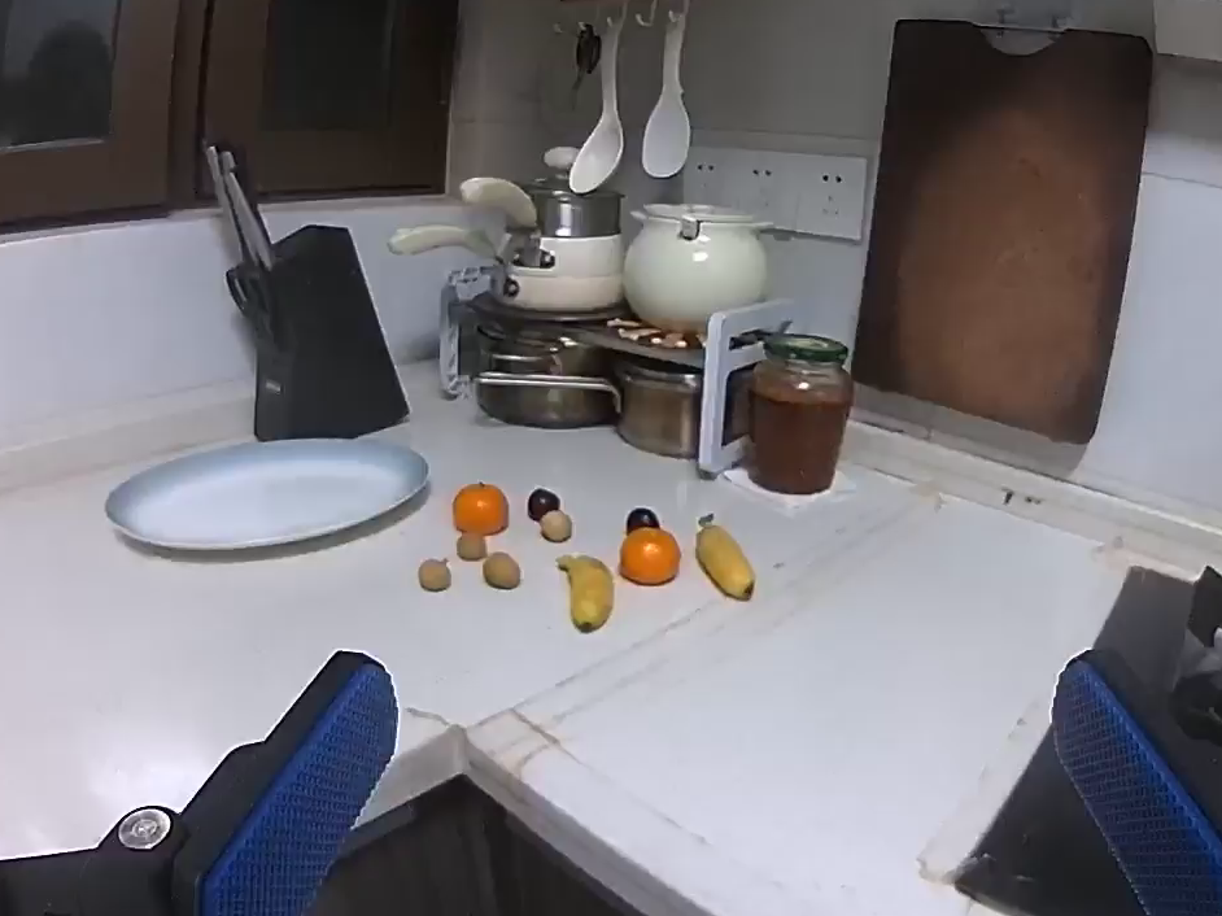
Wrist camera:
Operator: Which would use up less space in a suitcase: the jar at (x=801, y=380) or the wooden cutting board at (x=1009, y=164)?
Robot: The jar
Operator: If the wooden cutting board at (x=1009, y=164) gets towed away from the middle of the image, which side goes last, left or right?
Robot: Left
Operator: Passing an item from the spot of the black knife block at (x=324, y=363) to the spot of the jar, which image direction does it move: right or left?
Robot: Right
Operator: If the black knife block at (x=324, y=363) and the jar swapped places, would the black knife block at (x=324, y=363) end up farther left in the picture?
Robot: No
